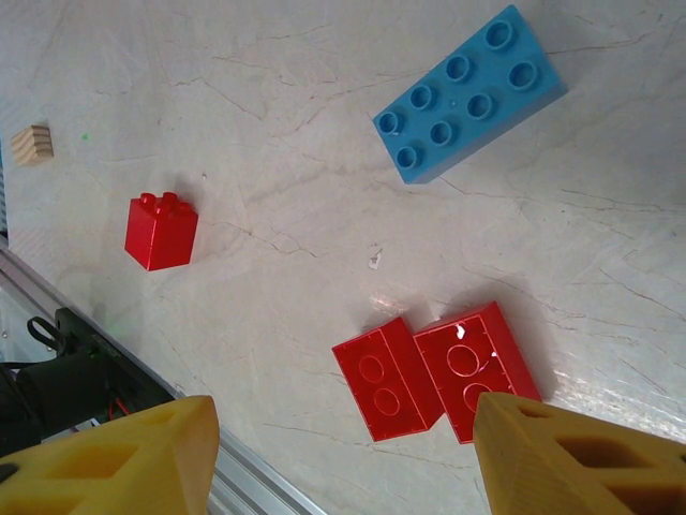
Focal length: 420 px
Would you say the long blue lego at pixel (498, 79) is wider than 2 inches?
no
Work out how long the long blue lego at pixel (498, 79) is. Measure in inches.
2.5
I'd like to know the distance between the red lego at pixel (387, 376) and the long blue lego at pixel (498, 79). Measure in inches.
5.0
